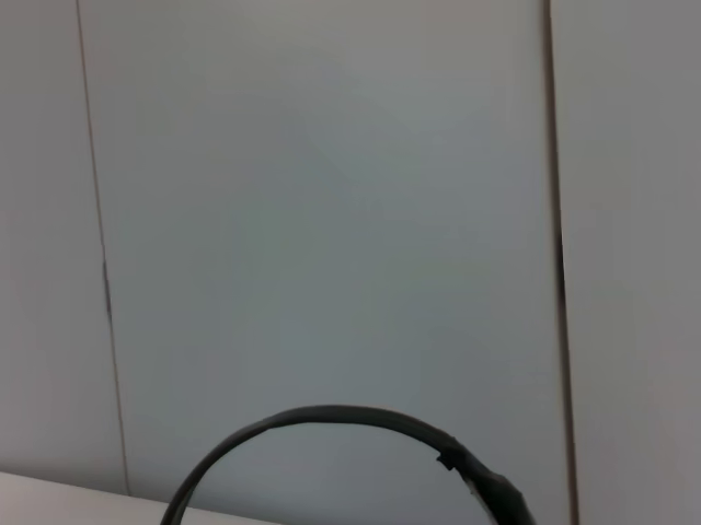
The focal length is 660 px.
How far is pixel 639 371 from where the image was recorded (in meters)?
0.38

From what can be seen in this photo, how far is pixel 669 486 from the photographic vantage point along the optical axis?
0.38m

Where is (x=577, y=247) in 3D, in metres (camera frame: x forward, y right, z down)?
(0.384, 0.127, -0.009)

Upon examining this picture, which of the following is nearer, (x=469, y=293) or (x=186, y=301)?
(x=469, y=293)

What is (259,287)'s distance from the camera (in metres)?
0.50

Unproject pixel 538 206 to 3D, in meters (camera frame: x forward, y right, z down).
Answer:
(0.396, 0.107, -0.034)

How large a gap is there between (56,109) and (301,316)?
0.29 meters

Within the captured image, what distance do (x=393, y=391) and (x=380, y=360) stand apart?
0.02 m

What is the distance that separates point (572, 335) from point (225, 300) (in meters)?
0.26

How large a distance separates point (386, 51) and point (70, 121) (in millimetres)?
299

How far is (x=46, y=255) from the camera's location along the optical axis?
60.3cm

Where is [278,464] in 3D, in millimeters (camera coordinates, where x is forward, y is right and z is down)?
(512, -61, 154)

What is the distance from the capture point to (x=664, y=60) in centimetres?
35.2

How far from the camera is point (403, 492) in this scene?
462mm

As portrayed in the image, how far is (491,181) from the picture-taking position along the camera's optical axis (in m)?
0.41

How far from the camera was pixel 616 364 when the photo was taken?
1.253 feet

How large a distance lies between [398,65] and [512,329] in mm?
184

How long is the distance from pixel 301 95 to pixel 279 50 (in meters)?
0.04

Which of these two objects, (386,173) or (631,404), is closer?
(631,404)

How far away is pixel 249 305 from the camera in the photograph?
1.666 feet

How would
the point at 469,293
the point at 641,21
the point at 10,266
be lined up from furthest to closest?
the point at 10,266 > the point at 469,293 > the point at 641,21

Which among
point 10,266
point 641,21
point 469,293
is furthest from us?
point 10,266

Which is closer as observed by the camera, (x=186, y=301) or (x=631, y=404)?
(x=631, y=404)
